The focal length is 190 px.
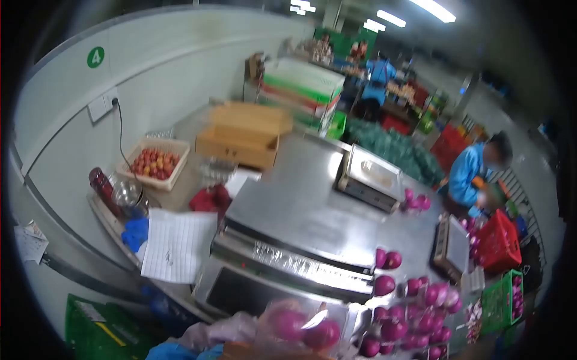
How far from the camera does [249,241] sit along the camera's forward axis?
47.3 cm

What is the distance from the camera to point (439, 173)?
83.26 inches

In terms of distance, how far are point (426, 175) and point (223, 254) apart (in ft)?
8.029

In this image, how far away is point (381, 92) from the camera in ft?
9.641

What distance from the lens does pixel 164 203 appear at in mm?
611

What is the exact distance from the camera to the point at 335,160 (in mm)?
1090

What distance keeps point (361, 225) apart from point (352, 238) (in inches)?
2.70

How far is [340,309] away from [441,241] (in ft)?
2.441

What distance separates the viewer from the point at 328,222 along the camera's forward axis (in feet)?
1.909

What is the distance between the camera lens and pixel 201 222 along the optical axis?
2.025 ft

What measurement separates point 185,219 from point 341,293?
590 millimetres

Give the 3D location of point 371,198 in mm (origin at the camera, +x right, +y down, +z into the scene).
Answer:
(396, 108, 834)

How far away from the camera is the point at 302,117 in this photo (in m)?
1.410

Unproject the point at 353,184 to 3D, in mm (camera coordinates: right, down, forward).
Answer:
(299, 39, 837)

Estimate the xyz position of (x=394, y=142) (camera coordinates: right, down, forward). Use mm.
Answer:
(1406, -456, 2196)

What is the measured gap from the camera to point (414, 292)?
1.655 ft

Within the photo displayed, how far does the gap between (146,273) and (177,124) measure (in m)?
0.895

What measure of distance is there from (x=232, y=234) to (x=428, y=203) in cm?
110.8
